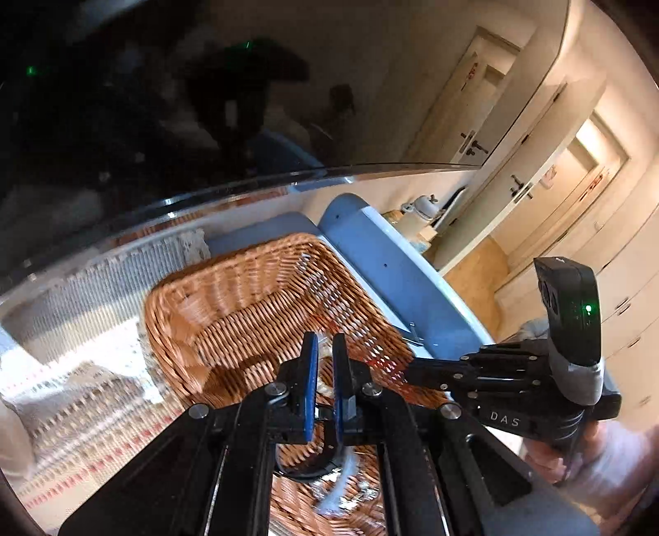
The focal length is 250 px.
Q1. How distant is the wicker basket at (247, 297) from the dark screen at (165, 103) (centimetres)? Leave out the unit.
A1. 20.2

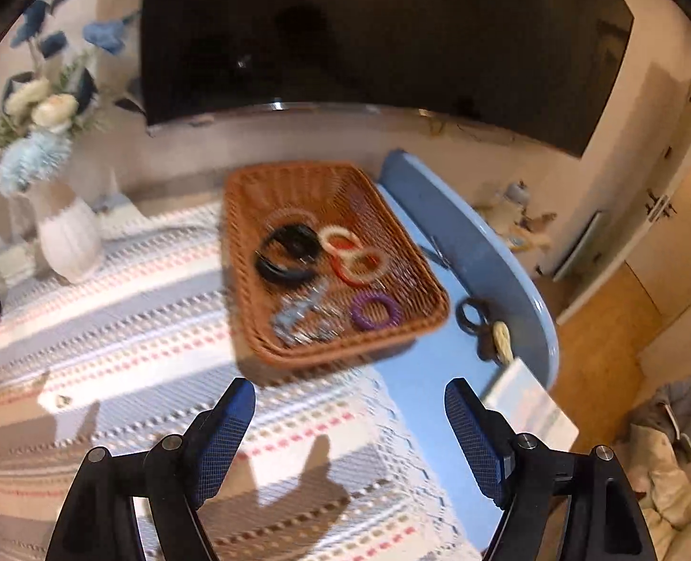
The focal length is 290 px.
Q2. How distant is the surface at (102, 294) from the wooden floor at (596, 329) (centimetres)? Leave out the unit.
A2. 238.8

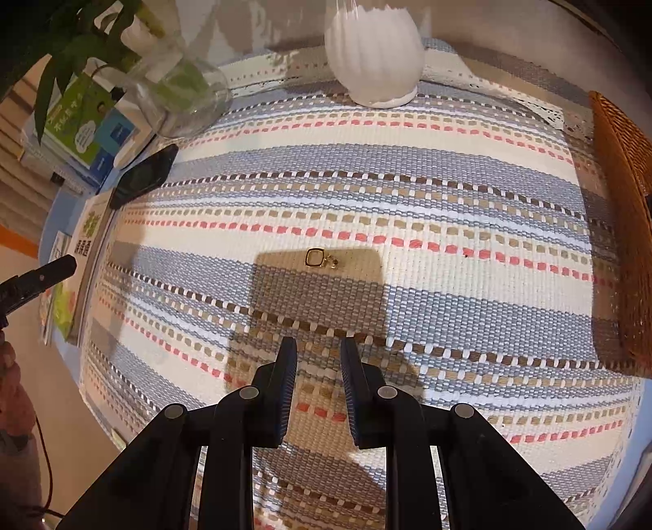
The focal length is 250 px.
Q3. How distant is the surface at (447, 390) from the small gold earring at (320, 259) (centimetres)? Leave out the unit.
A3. 12.4

